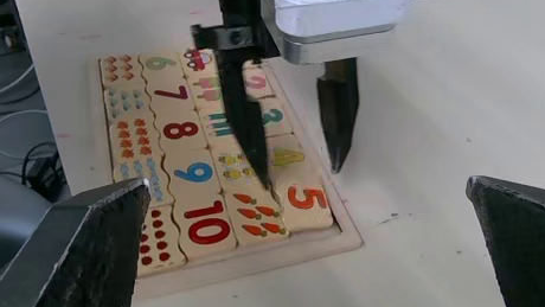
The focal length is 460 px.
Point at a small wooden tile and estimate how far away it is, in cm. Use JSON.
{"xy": [203, 222], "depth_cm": 24.0}
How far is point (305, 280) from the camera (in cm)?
22.7
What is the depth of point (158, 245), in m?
0.228
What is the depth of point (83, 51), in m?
0.344
